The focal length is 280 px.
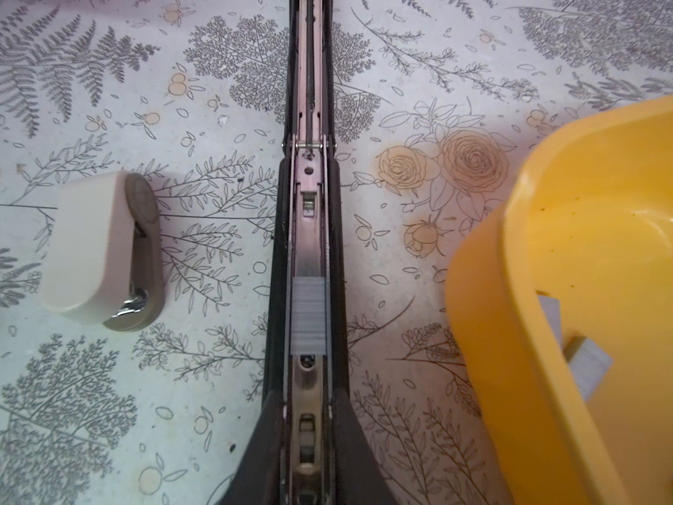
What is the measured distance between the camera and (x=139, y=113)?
153 mm

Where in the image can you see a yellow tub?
(486,306)

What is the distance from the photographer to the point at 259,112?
0.162 metres

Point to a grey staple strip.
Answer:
(307, 319)

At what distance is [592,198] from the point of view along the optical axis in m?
0.150

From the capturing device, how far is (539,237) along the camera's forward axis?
0.153 meters

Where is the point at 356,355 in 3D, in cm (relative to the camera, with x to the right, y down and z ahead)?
(0.8, 4.3, 13.0)

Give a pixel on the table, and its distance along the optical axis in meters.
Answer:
[40, 415], 0.108 meters

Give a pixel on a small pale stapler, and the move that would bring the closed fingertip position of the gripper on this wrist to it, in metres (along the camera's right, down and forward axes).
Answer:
(102, 249), offset (-0.075, -0.049, 0.000)

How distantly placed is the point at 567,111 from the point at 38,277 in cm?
30.4

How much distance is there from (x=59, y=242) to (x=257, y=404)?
98mm

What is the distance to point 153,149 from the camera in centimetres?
14.8

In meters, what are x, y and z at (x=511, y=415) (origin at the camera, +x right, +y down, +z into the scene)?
(0.055, 0.048, 0.097)

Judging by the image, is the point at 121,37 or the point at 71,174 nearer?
the point at 71,174

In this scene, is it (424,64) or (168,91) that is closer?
(168,91)

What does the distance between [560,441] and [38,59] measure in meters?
0.299

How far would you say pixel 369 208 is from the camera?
15.2 cm

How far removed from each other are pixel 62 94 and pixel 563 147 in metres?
0.247

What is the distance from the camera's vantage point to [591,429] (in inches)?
2.69

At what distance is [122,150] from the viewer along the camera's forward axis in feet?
0.478
